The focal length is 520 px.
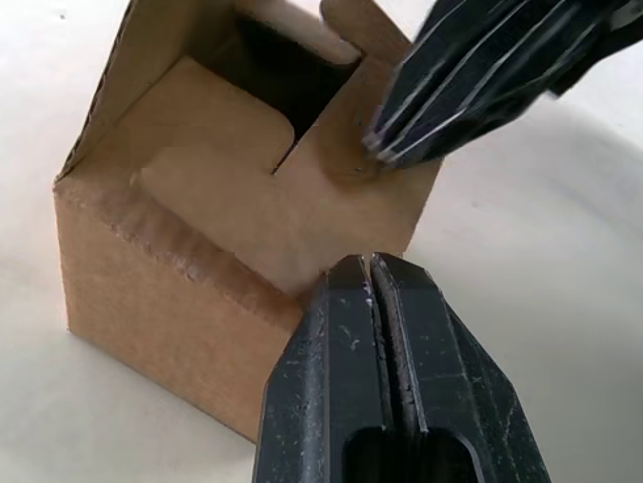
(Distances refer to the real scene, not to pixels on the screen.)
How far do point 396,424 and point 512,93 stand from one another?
0.258 feet

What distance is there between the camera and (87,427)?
0.410 feet

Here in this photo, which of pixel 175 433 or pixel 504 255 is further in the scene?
pixel 504 255

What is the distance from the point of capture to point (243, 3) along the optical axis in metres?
0.13

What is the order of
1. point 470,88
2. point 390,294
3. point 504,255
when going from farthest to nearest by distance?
1. point 504,255
2. point 470,88
3. point 390,294

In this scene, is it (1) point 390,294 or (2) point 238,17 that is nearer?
(1) point 390,294

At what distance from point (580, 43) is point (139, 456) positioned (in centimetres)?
14.3

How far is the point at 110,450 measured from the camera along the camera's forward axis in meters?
0.12

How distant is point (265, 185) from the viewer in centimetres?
10.5

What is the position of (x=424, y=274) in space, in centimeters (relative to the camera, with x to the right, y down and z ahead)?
(1.7, 0.6, 8.7)

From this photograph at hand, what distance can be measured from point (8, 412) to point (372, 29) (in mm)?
130

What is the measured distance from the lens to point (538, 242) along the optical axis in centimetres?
22.0

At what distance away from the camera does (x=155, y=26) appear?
3.86 inches

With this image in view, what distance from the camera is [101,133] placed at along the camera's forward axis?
3.96 inches

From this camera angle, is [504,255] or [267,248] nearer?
[267,248]

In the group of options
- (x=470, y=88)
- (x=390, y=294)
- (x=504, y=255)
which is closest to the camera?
(x=390, y=294)

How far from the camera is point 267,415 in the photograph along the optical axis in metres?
0.06

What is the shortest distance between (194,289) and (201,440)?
0.178 feet

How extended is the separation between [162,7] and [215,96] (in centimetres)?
2.4

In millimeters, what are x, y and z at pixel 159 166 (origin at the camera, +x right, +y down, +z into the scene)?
(-32, -15, 101)

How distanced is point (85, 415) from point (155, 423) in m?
0.02

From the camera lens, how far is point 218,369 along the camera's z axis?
0.382ft

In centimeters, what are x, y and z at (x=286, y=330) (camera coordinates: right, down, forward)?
(-0.6, 1.6, 9.7)
